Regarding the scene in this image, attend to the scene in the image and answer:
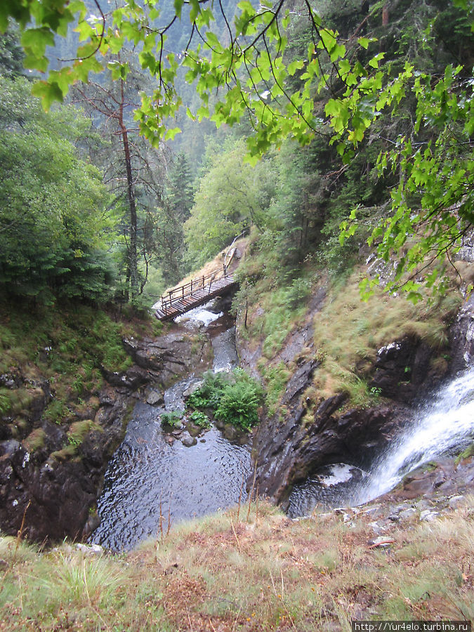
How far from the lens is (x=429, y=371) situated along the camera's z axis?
7.43 metres

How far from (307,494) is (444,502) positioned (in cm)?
343

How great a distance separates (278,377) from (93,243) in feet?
25.3

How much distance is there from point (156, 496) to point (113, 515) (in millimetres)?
1104

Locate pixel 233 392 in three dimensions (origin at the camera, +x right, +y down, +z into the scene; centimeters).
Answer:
(-12, 270, 1109)

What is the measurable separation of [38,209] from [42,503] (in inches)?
267

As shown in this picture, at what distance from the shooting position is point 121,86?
11.2 m

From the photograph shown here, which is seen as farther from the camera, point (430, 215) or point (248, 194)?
point (248, 194)

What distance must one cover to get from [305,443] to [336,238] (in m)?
7.12

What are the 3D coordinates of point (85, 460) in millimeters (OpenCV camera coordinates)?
(-4127, 3927, 8586)

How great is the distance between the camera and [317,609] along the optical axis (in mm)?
2832

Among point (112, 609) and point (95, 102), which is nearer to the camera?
point (112, 609)

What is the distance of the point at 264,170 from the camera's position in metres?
18.2

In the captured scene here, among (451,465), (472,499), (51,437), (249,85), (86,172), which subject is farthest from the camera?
(86,172)

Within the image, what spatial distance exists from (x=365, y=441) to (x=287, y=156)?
1153 cm

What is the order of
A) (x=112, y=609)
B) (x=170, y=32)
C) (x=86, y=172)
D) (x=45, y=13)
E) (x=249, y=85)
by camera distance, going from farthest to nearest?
(x=170, y=32) → (x=86, y=172) → (x=112, y=609) → (x=249, y=85) → (x=45, y=13)

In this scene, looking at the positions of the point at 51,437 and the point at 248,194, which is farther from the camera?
the point at 248,194

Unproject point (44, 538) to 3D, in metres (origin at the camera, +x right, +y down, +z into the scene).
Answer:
(-4.13, 4.77, 6.77)

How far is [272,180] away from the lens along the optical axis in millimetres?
18469

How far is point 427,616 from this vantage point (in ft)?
7.77

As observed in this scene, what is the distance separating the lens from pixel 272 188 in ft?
60.7

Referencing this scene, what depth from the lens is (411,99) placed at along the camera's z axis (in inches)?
362

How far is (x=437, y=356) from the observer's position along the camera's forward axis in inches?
289
